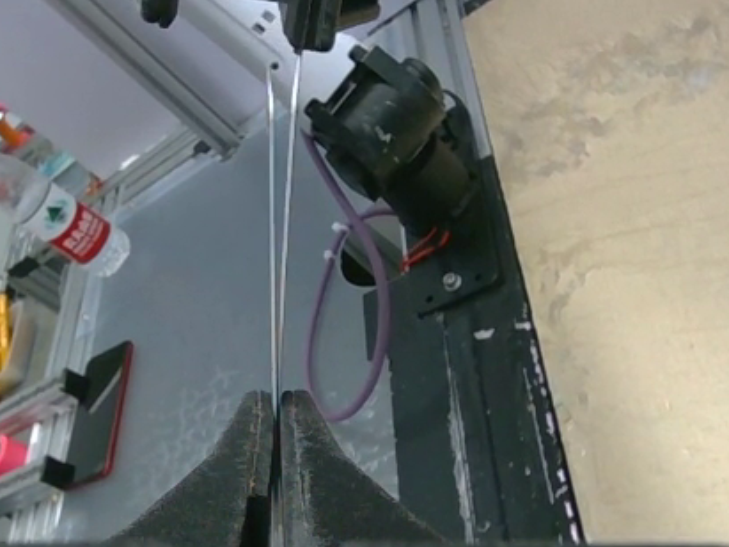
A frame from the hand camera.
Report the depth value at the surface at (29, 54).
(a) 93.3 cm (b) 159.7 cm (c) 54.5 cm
(a) 93.3 cm

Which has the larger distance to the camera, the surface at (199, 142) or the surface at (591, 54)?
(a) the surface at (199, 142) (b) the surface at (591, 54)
(a) the surface at (199, 142)

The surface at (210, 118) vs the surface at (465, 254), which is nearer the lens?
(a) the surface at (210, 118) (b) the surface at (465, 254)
(b) the surface at (465, 254)

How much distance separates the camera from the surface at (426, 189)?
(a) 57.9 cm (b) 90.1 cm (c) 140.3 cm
(a) 57.9 cm

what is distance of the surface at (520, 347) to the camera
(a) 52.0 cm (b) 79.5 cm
(a) 52.0 cm

